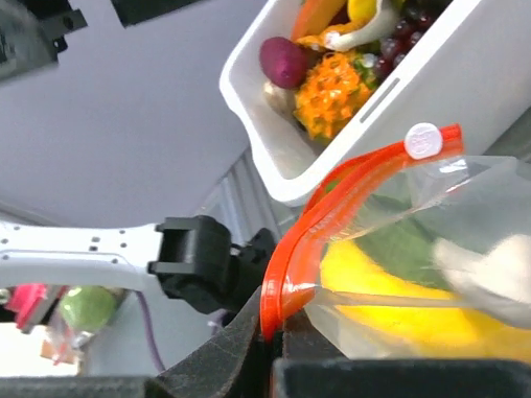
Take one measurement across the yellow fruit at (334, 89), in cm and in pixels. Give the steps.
Actual size ≈ 8.3 cm
Edges: (301, 123), (361, 64)
Size in pixels = √((361 − 301)² + (123 − 64)²) = 84 px
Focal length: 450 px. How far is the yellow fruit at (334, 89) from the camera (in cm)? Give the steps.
Distance from the camera = focal length × actual size ÷ size in pixels = 450 × 8.3 ÷ 84 = 44.5 cm
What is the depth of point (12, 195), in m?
0.693
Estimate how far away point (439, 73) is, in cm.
30.2
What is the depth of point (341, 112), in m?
0.456
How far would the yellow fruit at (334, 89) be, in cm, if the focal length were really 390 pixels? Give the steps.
Distance from the camera = focal length × actual size ÷ size in pixels = 390 × 8.3 ÷ 84 = 38.5 cm
